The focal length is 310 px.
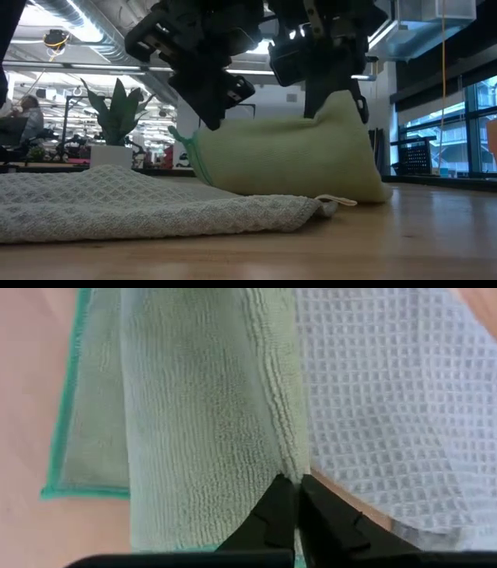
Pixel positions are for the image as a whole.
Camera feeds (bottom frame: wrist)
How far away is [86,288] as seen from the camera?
0.181 meters

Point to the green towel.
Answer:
(287, 460)

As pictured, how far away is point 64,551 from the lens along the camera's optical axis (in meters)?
0.166

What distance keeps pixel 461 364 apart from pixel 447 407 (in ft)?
0.096

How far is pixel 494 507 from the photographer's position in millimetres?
170

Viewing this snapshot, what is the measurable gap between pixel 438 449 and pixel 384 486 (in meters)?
0.039

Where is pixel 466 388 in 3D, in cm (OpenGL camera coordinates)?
(13.7, 2.4, -18.3)

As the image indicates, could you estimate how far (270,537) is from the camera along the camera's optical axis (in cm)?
6.2

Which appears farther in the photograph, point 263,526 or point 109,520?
point 109,520

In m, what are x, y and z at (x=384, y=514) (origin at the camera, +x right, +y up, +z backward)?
(0.081, -0.051, -0.175)

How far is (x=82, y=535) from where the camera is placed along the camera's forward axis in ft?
0.549

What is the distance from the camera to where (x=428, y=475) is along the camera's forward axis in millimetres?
162

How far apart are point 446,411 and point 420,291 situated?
2.95 inches

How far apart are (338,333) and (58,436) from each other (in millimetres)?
169

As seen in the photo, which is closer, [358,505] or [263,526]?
[263,526]

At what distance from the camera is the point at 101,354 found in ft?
0.566

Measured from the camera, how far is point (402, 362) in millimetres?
184
